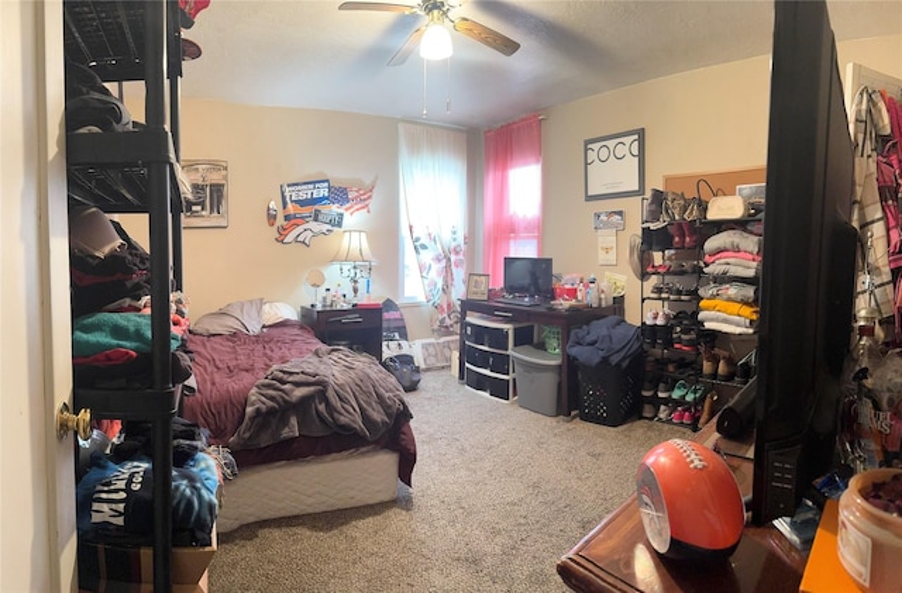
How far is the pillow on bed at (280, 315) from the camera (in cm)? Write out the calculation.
Opposite edges: (262, 318), (297, 311)
Actual size across the view ≈ 30.0 cm
Size in pixels = √((297 - 262)² + (318 - 311)²) = 36 px
Focal length ≈ 530 px
Depth = focal length × actual size / size in pixels = 530 × 30.0 / 36 = 441.7 cm
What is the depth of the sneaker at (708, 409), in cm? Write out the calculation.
Opposite edges: (713, 390), (702, 428)
Actual size across the view ≈ 24.7 cm
Size in pixels = √((713 - 702)² + (428 - 390)²) = 40 px
Depth = focal length × actual size / size in pixels = 530 × 24.7 / 40 = 327.3 cm
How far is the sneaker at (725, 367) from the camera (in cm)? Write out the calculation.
Opposite edges: (727, 351), (725, 380)
Actual size across the view ≈ 17.9 cm
Size in pixels = √((727 - 725)² + (380 - 351)²) = 29 px
Depth = focal length × actual size / size in pixels = 530 × 17.9 / 29 = 327.1 cm
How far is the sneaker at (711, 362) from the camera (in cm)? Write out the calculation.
Opposite edges: (711, 346), (710, 378)
Actual size across the view ≈ 20.6 cm
Size in pixels = √((711 - 710)² + (378 - 346)²) = 32 px
Depth = focal length × actual size / size in pixels = 530 × 20.6 / 32 = 341.2 cm
